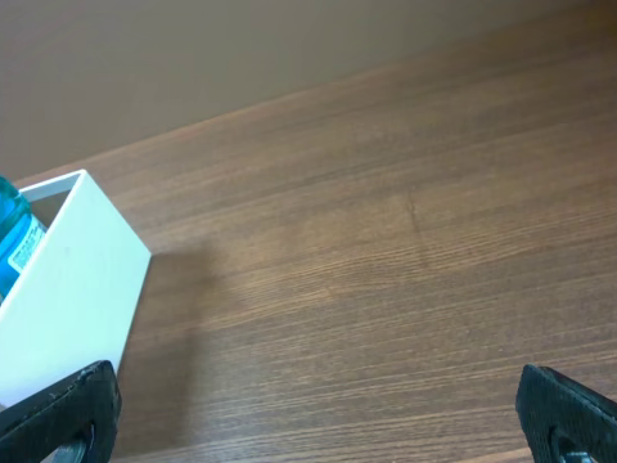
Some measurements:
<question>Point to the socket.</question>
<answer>Not in frame.</answer>
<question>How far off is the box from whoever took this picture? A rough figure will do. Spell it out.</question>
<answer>Eleven inches.</answer>
